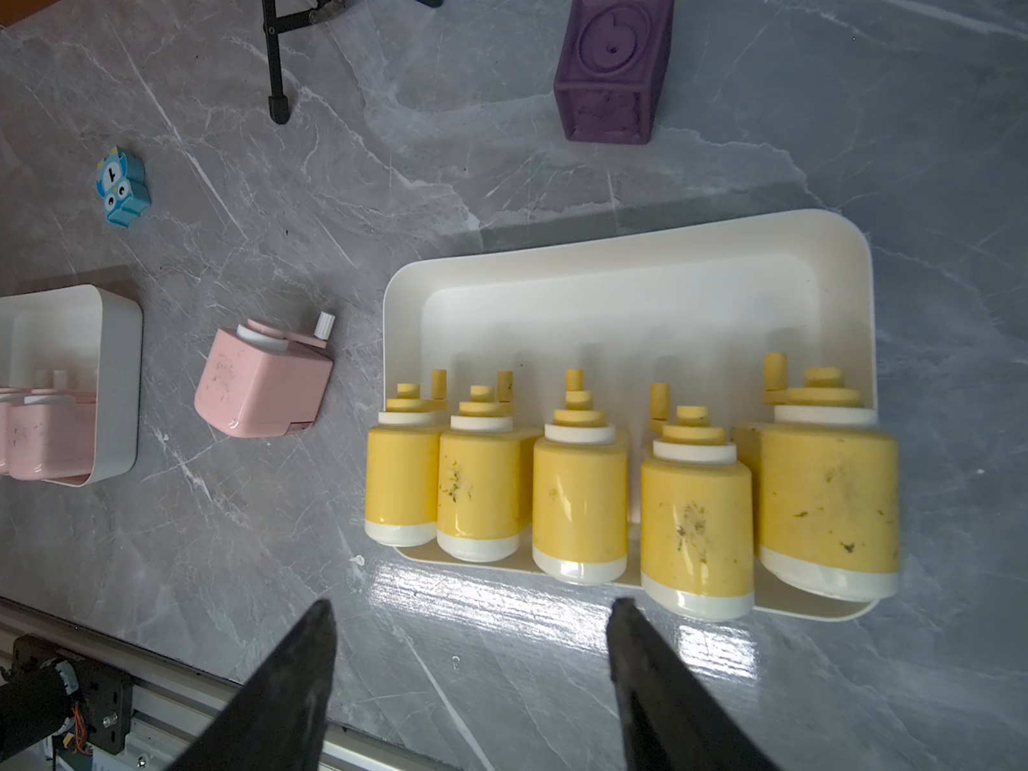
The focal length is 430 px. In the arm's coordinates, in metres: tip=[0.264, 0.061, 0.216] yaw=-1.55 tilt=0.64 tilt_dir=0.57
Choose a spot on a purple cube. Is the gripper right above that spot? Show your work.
Purple cube: pixel (616, 44)
Spot straight below the gripper: (565, 511)
Error right in the image ~ 0.025 m
Error up in the image ~ 0.236 m
Image right, in the arm's axes = (cos(yaw), sin(yaw)) = (cos(-1.55), sin(-1.55)) = (0.021, -1.000)
Image up, in the arm's axes = (-sin(yaw), cos(yaw)) = (1.000, 0.021)
Move = error right * image right + error up * image up = 0.025 * (0.021, -1.000) + 0.236 * (1.000, 0.021) = (0.237, -0.020) m
Goal = tip + move = (0.264, 0.061) + (0.237, -0.020) = (0.501, 0.041) m
Length of the move = sqrt(0.237**2 + (-0.020)**2) = 0.238 m
Lined up (within 0.02 m)? 0.238 >= 0.02, so no
